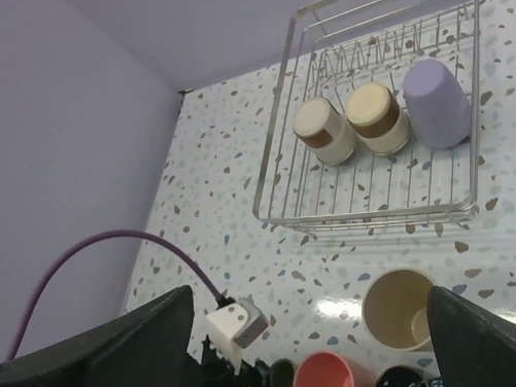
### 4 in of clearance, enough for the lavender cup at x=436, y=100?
yes

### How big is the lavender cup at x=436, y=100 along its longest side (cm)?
11.6 cm

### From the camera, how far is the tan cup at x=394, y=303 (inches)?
18.9 in

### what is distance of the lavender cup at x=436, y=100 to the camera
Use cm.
48.1 cm

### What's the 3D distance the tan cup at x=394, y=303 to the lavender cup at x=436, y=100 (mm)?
247 mm

